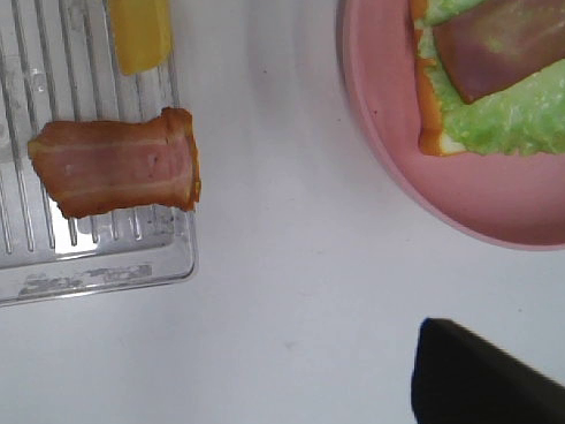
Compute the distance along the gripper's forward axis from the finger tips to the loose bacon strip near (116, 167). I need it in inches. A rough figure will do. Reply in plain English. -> 7 in.
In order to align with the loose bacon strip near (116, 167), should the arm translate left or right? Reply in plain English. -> The answer is left.
